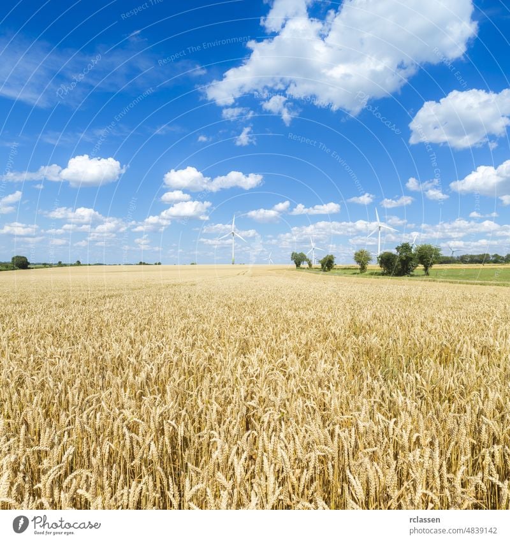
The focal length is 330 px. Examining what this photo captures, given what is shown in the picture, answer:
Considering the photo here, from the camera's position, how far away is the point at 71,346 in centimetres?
582

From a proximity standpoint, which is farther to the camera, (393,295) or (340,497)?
(393,295)

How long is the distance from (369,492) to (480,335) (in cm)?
636

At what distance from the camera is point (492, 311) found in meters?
11.4

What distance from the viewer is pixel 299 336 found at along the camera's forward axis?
6469mm

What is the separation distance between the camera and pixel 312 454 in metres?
2.07

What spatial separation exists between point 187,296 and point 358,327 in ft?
37.8

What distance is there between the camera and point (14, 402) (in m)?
3.38

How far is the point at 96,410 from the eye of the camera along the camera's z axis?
330 cm

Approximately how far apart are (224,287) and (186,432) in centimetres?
2446

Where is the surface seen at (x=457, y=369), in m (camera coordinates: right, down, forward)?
(2.83, 1.38, 4.55)

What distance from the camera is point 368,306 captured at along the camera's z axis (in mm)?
12234

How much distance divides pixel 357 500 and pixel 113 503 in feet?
4.90

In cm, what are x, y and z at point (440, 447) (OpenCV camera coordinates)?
(147, 140, 258)

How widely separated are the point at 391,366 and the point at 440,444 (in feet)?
8.47

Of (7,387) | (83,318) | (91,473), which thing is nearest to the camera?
(91,473)

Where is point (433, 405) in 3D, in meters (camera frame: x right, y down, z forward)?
(1.90, 1.44, 3.47)

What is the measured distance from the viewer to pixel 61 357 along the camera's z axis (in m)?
4.96

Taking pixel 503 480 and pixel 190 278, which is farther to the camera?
pixel 190 278

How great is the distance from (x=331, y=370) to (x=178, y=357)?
7.49ft

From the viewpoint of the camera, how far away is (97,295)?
1958 centimetres

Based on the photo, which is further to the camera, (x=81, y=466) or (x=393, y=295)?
(x=393, y=295)

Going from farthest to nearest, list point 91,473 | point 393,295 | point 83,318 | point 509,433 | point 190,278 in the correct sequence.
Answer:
point 190,278, point 393,295, point 83,318, point 509,433, point 91,473
